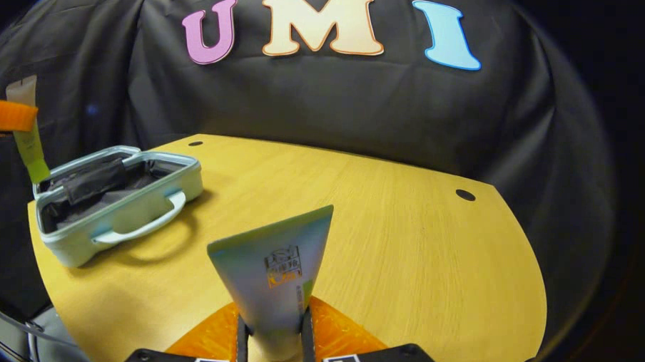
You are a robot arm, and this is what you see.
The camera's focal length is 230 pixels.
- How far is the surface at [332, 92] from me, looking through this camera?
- The z-distance from the camera to the surface at [332, 92] is 64.2 cm.
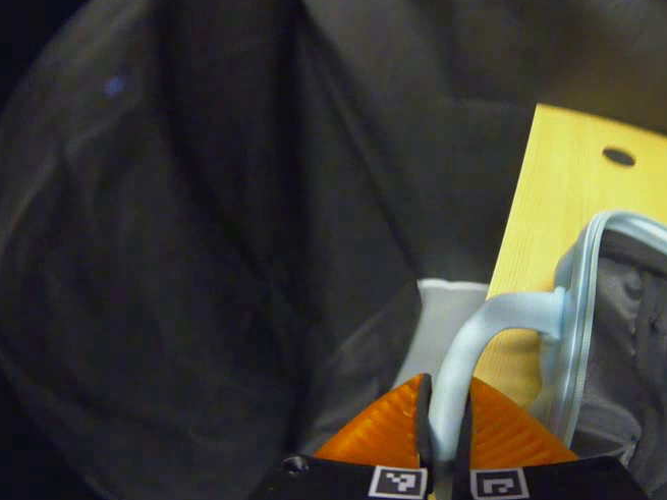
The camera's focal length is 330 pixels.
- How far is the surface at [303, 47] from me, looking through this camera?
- The z-distance from the camera to the surface at [303, 47] is 41.5 cm.
